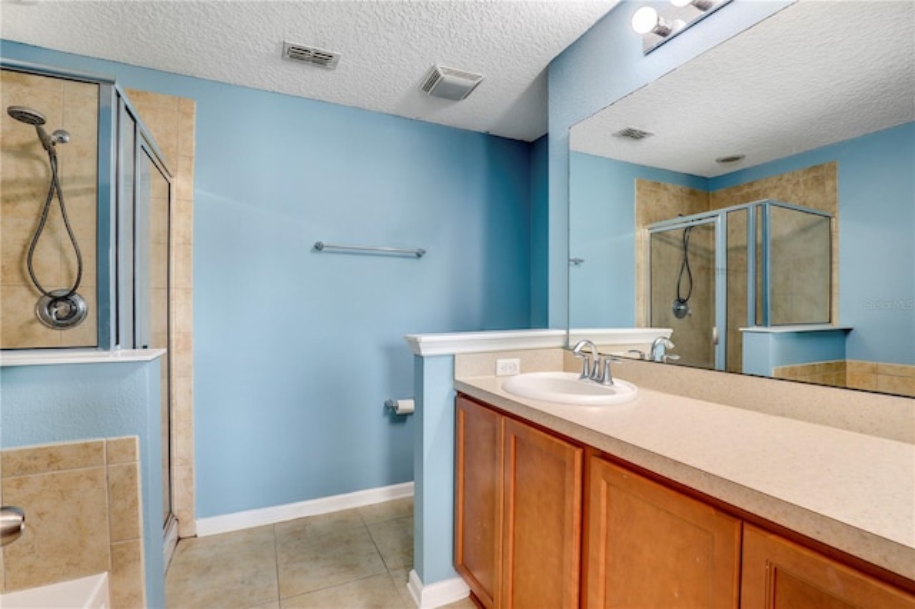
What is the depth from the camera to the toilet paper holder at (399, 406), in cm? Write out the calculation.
Opposite edges: (385, 407), (414, 404)
Actual size parallel to the image plane ~ 17.8 cm
Size in pixels = sqrt((414 - 385)**2 + (407 - 404)**2) = 29 px
Focal length ~ 400 px
Distance from the camera = focal length * actual size / size in pixels = 400 * 17.8 / 29 = 245.5 cm
